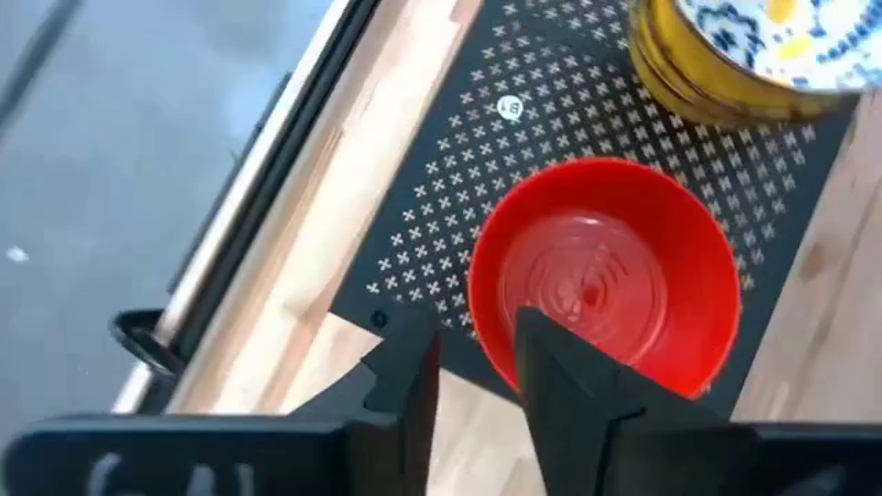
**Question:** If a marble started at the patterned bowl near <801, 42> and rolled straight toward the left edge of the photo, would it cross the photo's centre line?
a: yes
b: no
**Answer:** a

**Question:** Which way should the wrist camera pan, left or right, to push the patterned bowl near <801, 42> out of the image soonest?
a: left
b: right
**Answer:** a

